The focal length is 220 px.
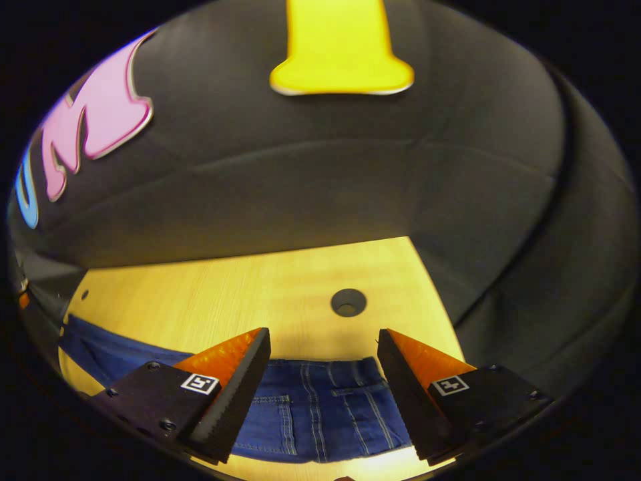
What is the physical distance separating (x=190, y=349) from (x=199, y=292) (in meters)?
0.123

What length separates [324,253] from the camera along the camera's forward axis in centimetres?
38.3

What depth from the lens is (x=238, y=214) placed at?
11.70 inches

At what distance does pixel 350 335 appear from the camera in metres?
0.254

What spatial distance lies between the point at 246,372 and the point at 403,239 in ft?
1.216

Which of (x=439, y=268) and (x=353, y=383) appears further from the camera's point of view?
(x=439, y=268)

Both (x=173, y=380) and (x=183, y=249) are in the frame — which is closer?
(x=173, y=380)

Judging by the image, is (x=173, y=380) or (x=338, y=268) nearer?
(x=173, y=380)

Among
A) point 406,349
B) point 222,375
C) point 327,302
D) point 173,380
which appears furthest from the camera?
point 327,302

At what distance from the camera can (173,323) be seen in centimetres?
28.1

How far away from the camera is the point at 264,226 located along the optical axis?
1.076 feet

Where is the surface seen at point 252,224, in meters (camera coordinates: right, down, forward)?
(-0.107, -0.028, 0.320)

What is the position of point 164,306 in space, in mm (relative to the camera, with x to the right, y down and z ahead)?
(-297, 140, 309)

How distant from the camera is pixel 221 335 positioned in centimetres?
26.6

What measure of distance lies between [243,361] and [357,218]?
286 mm

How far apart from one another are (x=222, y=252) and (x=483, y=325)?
0.624 m

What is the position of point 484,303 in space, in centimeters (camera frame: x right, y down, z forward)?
(40.7, 17.3, 39.1)

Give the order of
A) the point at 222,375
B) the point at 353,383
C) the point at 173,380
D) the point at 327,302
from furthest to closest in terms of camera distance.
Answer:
the point at 327,302
the point at 353,383
the point at 222,375
the point at 173,380

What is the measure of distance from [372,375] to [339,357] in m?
0.051

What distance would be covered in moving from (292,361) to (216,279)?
0.723ft

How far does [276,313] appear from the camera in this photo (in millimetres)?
293

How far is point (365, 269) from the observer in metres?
0.341

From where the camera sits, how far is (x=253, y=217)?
30.7 cm
